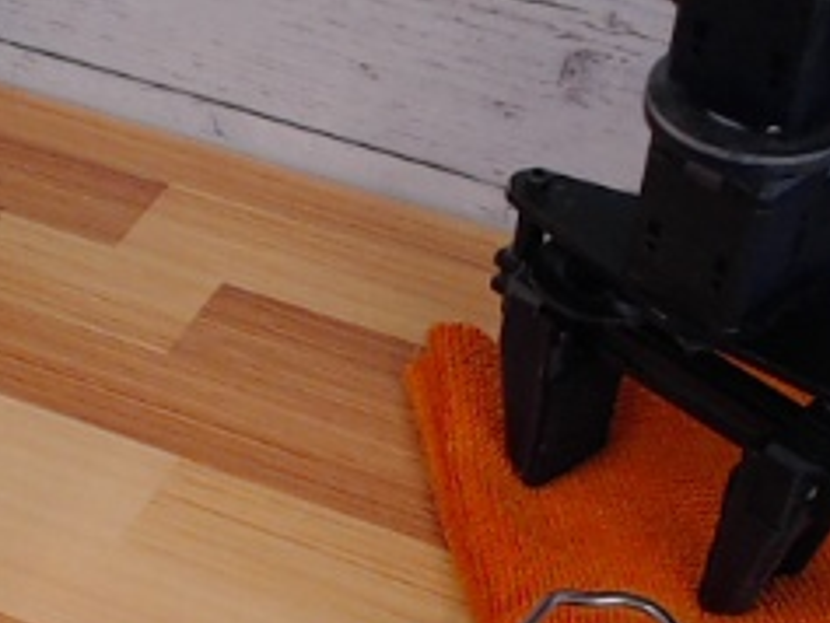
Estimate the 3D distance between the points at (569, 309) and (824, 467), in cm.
6.6
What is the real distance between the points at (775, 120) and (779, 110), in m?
0.002
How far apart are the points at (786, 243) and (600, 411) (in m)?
0.08
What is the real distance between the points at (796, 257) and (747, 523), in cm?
5.3
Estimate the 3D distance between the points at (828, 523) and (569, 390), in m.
0.06
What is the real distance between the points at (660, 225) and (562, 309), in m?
0.04
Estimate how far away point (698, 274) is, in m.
0.41
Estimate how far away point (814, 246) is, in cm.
41.5
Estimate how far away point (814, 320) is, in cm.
41.9
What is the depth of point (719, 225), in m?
0.40
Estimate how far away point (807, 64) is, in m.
0.37
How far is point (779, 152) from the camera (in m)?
0.38
